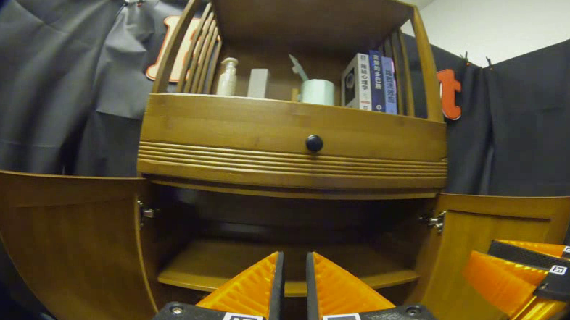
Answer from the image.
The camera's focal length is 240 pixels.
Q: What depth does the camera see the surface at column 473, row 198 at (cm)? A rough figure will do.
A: 26 cm
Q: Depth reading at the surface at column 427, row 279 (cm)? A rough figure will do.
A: 33 cm
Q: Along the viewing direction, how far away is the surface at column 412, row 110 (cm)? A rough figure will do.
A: 51 cm
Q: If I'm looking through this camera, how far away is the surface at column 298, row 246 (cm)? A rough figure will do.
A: 60 cm
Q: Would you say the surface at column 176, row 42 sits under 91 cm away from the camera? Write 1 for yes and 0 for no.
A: 1
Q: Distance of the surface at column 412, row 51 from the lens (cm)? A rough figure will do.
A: 79 cm
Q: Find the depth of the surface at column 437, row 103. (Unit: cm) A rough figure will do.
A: 37 cm
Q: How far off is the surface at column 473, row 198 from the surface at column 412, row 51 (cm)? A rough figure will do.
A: 84 cm
